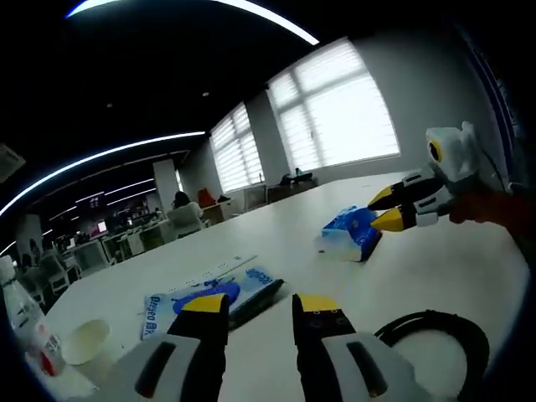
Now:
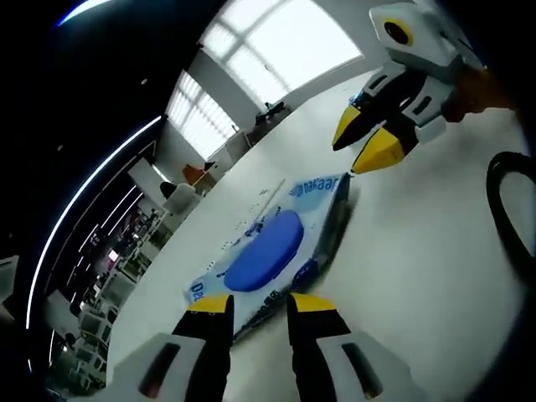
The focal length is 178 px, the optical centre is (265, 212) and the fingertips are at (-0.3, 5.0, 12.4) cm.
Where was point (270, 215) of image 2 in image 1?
[225, 280]
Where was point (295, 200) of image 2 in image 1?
[245, 278]
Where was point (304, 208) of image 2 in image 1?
[246, 288]
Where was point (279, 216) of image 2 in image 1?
[229, 284]
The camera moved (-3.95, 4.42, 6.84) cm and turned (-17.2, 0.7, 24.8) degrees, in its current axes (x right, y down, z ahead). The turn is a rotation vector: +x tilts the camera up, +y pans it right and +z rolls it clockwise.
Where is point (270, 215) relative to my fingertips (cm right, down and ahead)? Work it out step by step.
Same point in image 1: (225, 280)
Lens distortion: small
With the camera's turn undone = (225, 280) rotated by (17.2, -0.7, -24.8) degrees = (245, 235)
Parallax in x = 245 - 270 = -25 px
Pixels from centre = 245 - 265 = -20 px
Depth = (focal length · move right - pixels from centre · move ahead) / parallax = (178 · (-3.95) - (-20) · 6.84) / (-25) = (-703.1 - (-136.8)) / (-25) = -566.3 / (-25) = 22.7 cm
Right of the camera = (x - centre x) · depth / focal length = (270 - 265) · 22.7 / 178 = 0.6 cm
Down from the camera = (y - centre y) · depth / focal length = (215 - 212) · 22.7 / 178 = 0.4 cm
Offset = (right, down, depth) - fingertips = (0.6, 0.4, 22.7) - (-0.3, 5.0, 12.4) = (0.9, -4.6, 10.3) cm
Between the fingers? no
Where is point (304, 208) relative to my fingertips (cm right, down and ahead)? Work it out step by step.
Same point in image 1: (246, 288)
Lens distortion: small
With the camera's turn undone = (246, 288) rotated by (17.2, -0.7, -24.8) degrees = (266, 233)
Parallax in x = 266 - 304 = -38 px
Pixels from centre = 266 - 265 = 1 px
Depth = (focal length · move right - pixels from centre · move ahead) / parallax = (178 · (-3.95) - 1 · 6.84) / (-38) = (-703.1 - 6.84) / (-38) = -709.94 / (-38) = 18.7 cm
Right of the camera = (x - centre x) · depth / focal length = (304 - 265) · 18.7 / 178 = 4.1 cm
Down from the camera = (y - centre y) · depth / focal length = (208 - 212) · 18.7 / 178 = -0.4 cm
Offset = (right, down, depth) - fingertips = (4.1, -0.4, 18.7) - (-0.3, 5.0, 12.4) = (4.4, -5.4, 6.3) cm
Between the fingers? no
